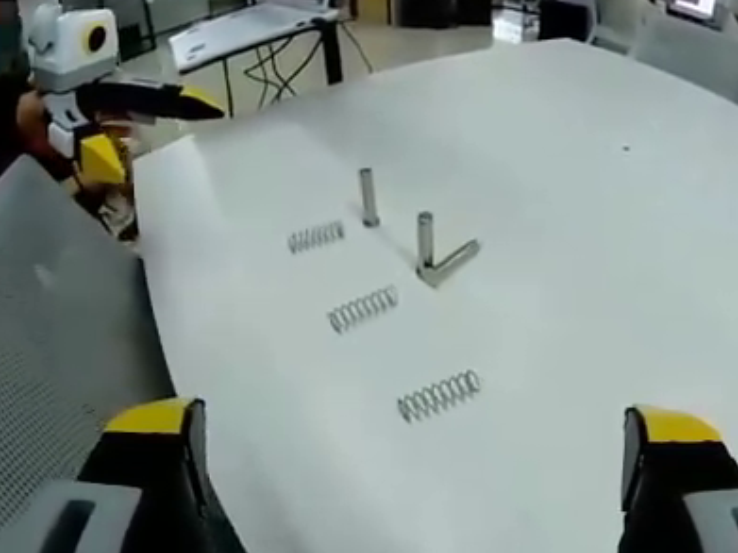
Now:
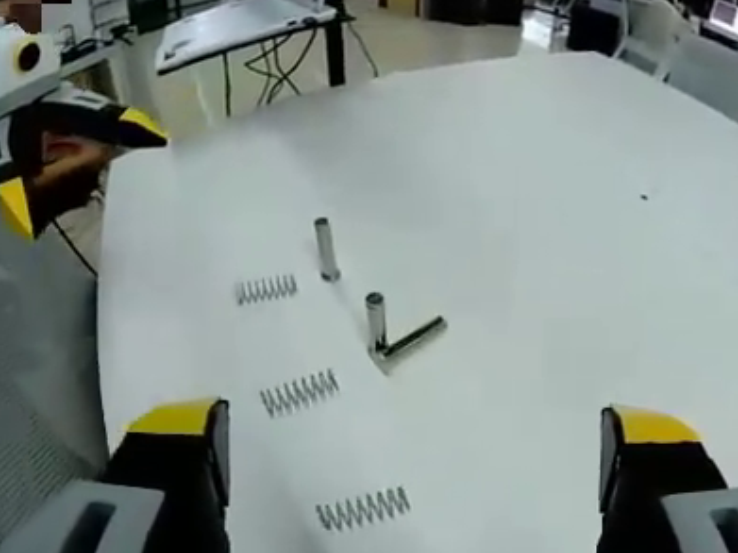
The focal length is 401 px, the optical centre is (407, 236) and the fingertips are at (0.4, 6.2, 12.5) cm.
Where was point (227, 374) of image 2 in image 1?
[290, 308]
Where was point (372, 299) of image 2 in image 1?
[423, 217]
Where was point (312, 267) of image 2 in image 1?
[354, 217]
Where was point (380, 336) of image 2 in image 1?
[427, 256]
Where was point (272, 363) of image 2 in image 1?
[332, 291]
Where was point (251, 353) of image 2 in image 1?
[311, 287]
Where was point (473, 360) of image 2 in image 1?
[508, 270]
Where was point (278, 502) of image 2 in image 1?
[352, 407]
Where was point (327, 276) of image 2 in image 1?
[369, 223]
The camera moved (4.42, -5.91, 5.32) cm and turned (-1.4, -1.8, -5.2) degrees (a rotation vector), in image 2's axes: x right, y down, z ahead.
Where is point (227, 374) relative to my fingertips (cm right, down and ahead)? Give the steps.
Match in image 1: (290, 308)
Lens distortion: too large to triangulate
Estimated depth ~ 25.6 cm
Right of the camera ~ -13.0 cm
Down from the camera ~ 10.0 cm
From the fingertips = (right, down, depth) - fingertips = (-13.0, 10.0, 25.6) - (0.4, 6.2, 12.5) = (-13.4, 3.8, 13.1) cm
Between the fingers? no
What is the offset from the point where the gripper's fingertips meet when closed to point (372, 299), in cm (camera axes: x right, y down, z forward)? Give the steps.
Match in image 1: (423, 217)
Lens distortion: small
Without the rotation = (423, 217) rotated by (1.4, 1.8, 5.2) degrees = (438, 209)
Disparity in y = 209 - 299 = -90 px
Pixels from centre = 209 - 236 = -27 px
Depth = (focal length * move down - pixels from centre * move ahead) / disparity = (401 * (-5.91) - (-27) * 5.32) / (-90) = (-2369.91 - (-143.64)) / (-90) = -2226.27 / (-90) = 24.7 cm
Right of the camera = (x - centre x) * depth / focal length = (372 - 407) * 24.7 / 401 = -2.2 cm
Down from the camera = (y - centre y) * depth / focal length = (299 - 236) * 24.7 / 401 = 3.9 cm
From the fingertips = (right, down, depth) - fingertips = (-2.2, 3.9, 24.7) - (0.4, 6.2, 12.5) = (-2.6, -2.3, 12.2) cm
Between the fingers? no
